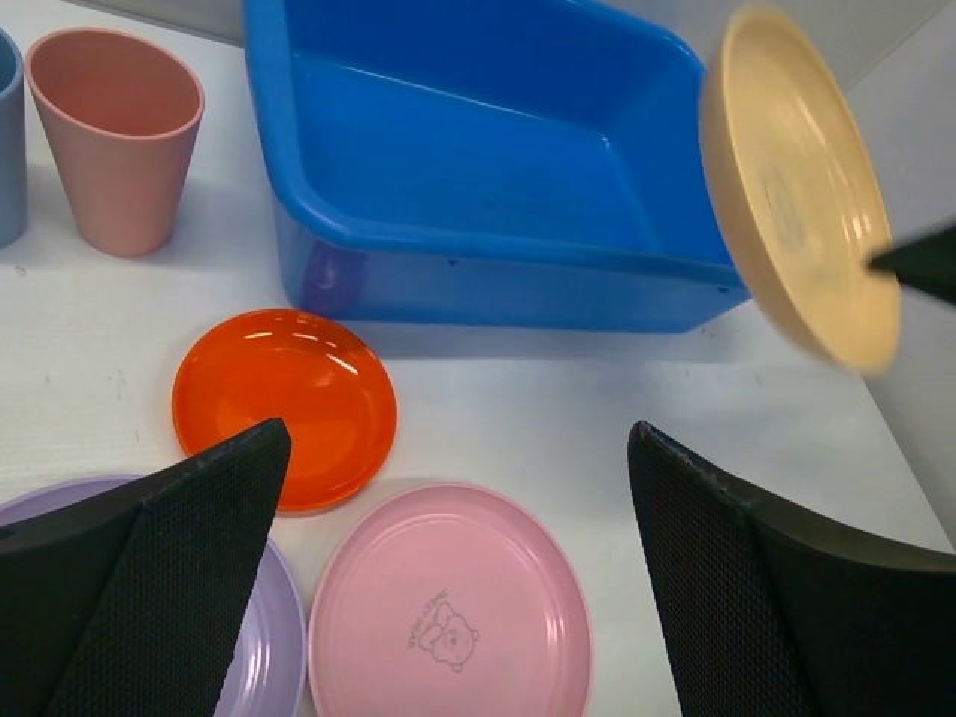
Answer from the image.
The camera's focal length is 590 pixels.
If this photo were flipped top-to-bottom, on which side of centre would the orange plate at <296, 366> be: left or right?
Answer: left
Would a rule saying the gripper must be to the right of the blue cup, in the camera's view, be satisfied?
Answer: yes
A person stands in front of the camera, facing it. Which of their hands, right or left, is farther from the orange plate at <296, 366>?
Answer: left
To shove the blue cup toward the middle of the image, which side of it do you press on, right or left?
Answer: left
